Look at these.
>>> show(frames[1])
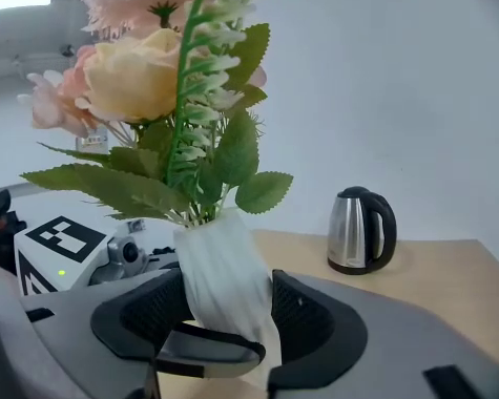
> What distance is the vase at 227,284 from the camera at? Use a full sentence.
From where the picture was taken, the vase at 227,284 is about 87 mm away.
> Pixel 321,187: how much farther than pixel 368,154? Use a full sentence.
Relative to pixel 368,154, pixel 321,187 is further back by 129 mm.
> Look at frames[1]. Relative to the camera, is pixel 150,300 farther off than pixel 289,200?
no
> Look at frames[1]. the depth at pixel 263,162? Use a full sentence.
The camera is separated from pixel 263,162 by 763 mm.
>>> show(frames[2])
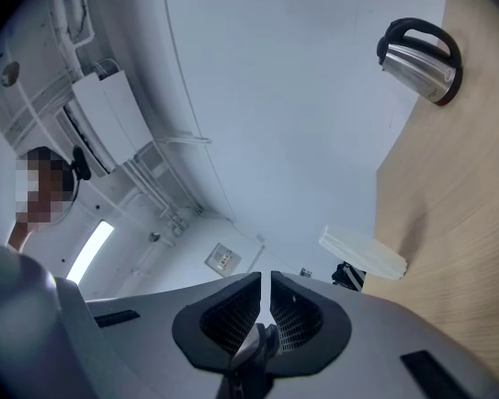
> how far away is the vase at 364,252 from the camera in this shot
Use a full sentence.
From where the picture was taken, the vase at 364,252 is about 203 mm away.
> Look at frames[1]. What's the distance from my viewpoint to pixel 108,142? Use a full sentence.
The photo places pixel 108,142 at a depth of 1594 mm.
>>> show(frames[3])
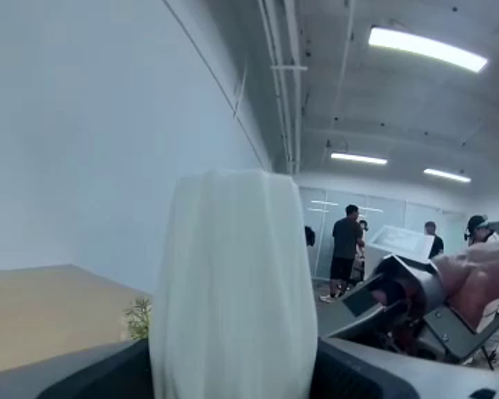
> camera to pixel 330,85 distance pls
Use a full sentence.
Along the camera's viewing axis, pixel 330,85 is 3483 mm out.
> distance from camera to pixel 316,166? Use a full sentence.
The scene depth at pixel 316,166 is 5245 mm.
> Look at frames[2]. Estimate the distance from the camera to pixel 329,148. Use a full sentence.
Seen from the camera, pixel 329,148 lies at a depth of 634 mm.
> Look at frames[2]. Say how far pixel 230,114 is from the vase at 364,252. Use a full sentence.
The distance of pixel 230,114 from the vase at 364,252 is about 981 mm.
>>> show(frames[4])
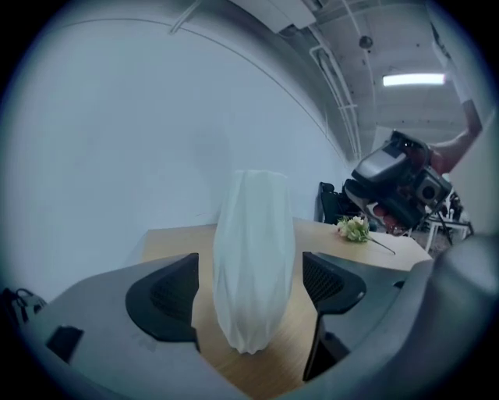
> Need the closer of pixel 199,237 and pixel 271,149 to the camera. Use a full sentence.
Between pixel 199,237 and pixel 271,149, the one more in the foreground is pixel 199,237.
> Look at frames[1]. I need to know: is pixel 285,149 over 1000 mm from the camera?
no
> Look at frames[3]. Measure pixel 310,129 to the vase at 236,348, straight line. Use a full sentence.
The distance from pixel 310,129 to the vase at 236,348 is 5099 mm.
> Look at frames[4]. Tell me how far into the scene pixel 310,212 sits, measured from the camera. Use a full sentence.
The estimated depth of pixel 310,212 from the camera is 1514 mm.
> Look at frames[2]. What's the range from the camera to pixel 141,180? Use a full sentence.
The depth of pixel 141,180 is 1694 mm.
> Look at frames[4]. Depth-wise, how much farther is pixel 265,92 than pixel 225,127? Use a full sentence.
With pixel 225,127 set to zero depth, pixel 265,92 sits at 184 mm.
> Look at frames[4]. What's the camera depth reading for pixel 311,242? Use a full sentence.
Pixel 311,242 sits 452 mm from the camera.
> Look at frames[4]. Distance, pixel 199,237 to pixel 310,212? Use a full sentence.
The 3D distance between pixel 199,237 and pixel 310,212 comes to 1476 mm.
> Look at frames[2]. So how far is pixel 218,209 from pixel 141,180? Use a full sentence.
A straight line from pixel 218,209 to pixel 141,180 would be 1309 mm long.
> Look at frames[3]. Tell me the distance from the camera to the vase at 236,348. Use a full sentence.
In camera coordinates, the vase at 236,348 has a depth of 57 mm.
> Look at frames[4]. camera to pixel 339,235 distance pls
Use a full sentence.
Relative to the camera, pixel 339,235 sits at a depth of 509 mm.
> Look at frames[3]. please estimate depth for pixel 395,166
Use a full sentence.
The estimated depth of pixel 395,166 from the camera is 4772 mm.
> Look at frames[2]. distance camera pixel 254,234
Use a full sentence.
The range from the camera to pixel 254,234 is 2354 mm.
